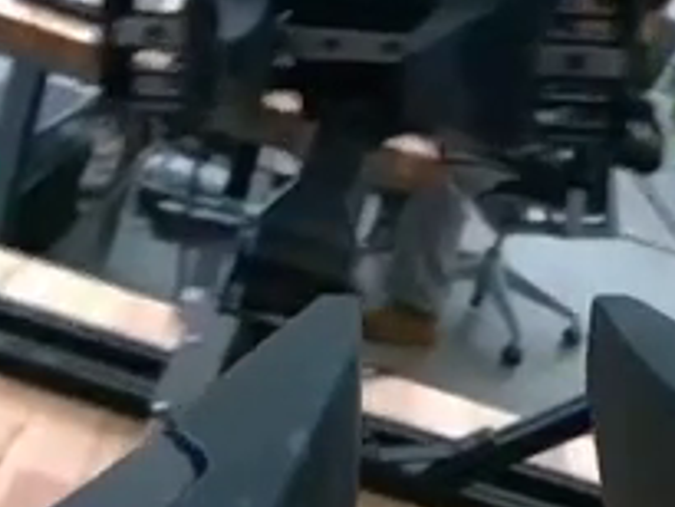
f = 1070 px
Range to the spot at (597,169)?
Approximately 0.359 metres.
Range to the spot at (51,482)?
Approximately 0.671 metres.
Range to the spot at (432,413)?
Approximately 0.866 metres.
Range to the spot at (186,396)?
Approximately 0.758 metres.
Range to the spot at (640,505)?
Approximately 0.089 metres.
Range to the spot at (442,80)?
Approximately 0.350 metres.
